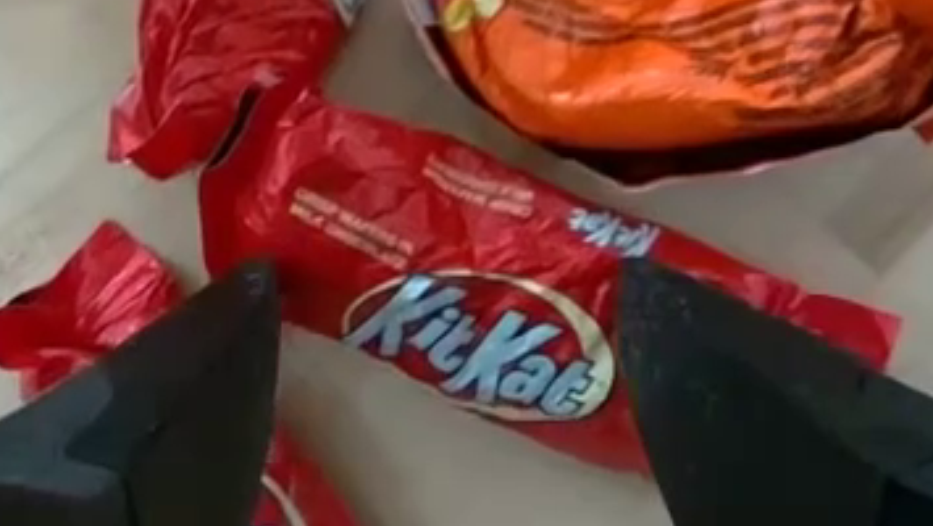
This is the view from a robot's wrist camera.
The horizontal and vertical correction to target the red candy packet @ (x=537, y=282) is 1.1 cm to the right and 0.2 cm up.
